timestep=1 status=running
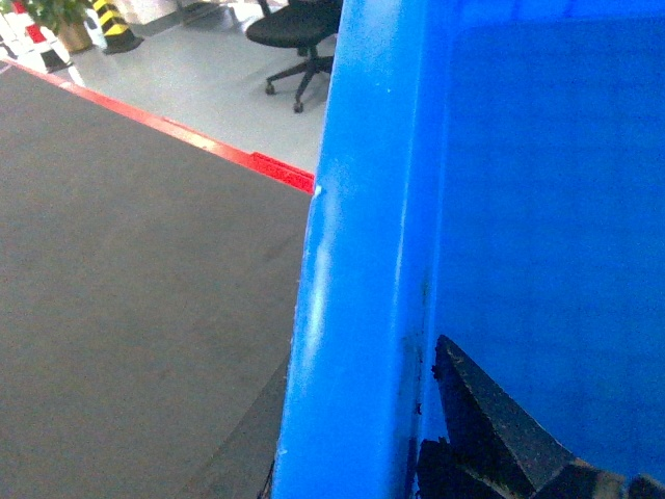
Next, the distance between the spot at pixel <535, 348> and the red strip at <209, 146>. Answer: I get 68.1 centimeters.
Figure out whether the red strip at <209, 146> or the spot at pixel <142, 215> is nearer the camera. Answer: The closer one is the spot at pixel <142, 215>.
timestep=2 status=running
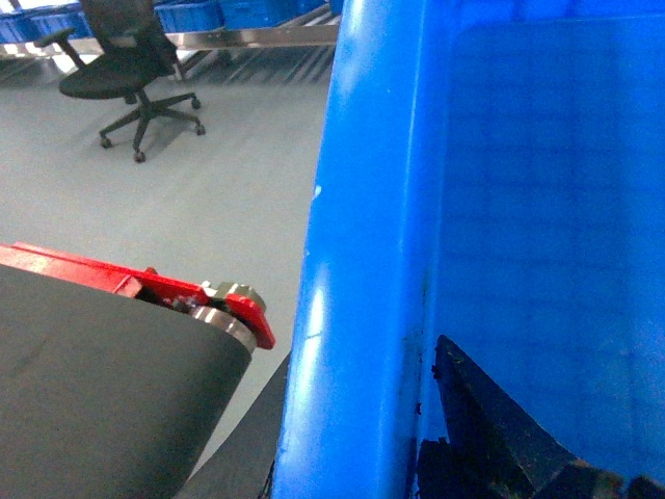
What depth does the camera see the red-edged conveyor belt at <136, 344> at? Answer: The camera is 41.0 centimeters from the red-edged conveyor belt at <136, 344>.
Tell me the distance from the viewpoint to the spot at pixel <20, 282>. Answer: I'd say 49.1 centimeters.
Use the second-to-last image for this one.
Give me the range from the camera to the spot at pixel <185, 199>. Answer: Maybe 60.6 centimeters.
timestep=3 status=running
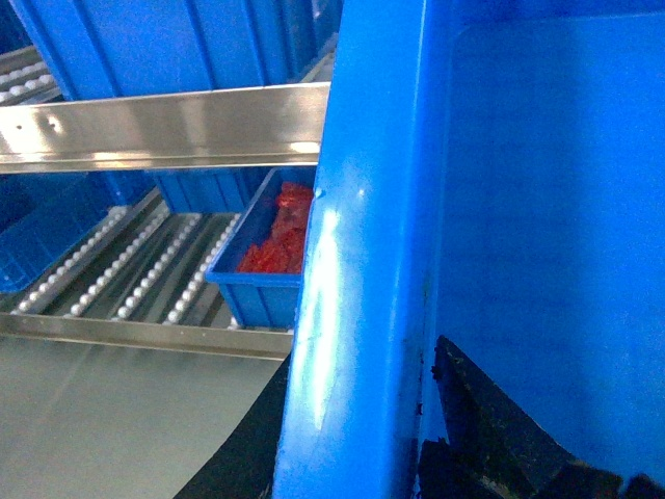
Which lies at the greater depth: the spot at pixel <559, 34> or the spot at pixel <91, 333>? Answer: Probably the spot at pixel <91, 333>.
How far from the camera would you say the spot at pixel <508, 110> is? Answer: Its depth is about 24.6 centimeters.
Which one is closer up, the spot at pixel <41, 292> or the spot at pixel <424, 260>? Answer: The spot at pixel <424, 260> is nearer the lens.
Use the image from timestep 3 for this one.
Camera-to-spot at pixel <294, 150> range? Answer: Approximately 48.4 centimeters.
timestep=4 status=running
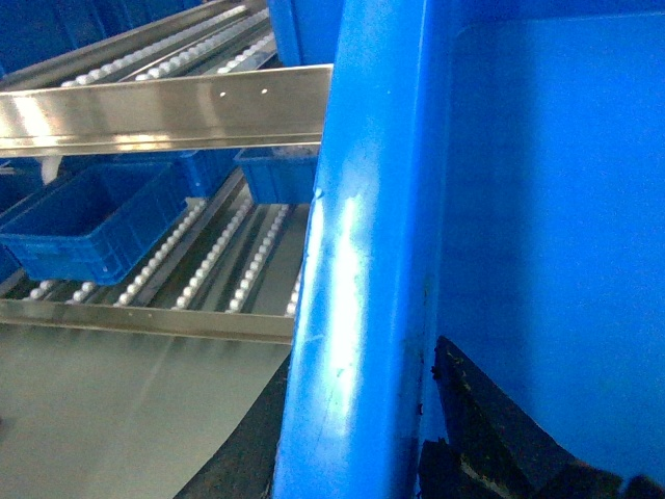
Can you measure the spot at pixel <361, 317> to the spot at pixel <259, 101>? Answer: Roughly 48.0 centimeters.
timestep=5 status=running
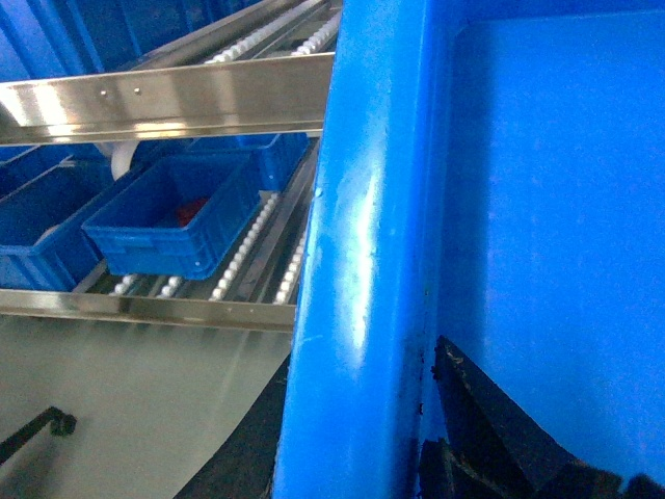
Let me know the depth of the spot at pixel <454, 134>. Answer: 22.8 centimeters or so.
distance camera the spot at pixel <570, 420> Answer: The spot at pixel <570, 420> sits about 17.7 centimeters away.
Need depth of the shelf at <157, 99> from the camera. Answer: The shelf at <157, 99> sits about 56.5 centimeters away.
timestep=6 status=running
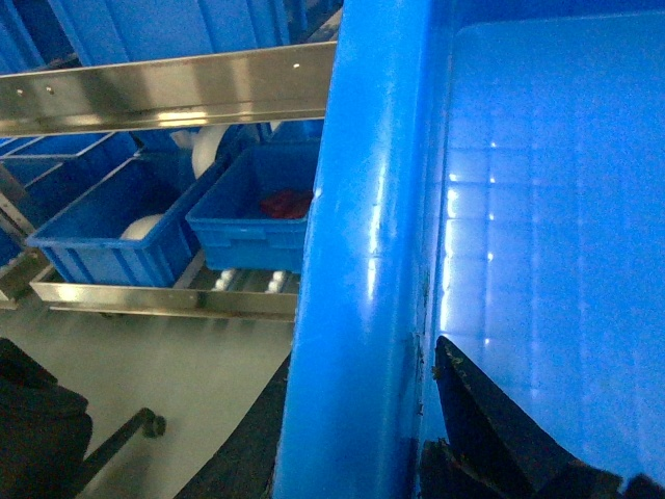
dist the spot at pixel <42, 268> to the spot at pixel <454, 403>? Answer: Close to 143.2 centimeters.
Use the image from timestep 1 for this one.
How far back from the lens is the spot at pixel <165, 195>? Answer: 62.2 centimeters from the camera.
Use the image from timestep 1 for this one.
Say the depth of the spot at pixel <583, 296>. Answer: 20.2 centimeters or so.
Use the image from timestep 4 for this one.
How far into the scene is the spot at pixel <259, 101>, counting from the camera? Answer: The depth is 49.5 centimeters.
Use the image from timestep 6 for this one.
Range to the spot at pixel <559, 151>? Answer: 23.2 centimeters.
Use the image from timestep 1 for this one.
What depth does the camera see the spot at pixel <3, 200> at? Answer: Depth: 68.7 centimeters.
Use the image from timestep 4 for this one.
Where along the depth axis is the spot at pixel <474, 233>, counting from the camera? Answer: It's 22.8 centimeters away.
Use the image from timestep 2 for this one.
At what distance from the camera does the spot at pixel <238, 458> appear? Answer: Depth: 6.2 centimeters.
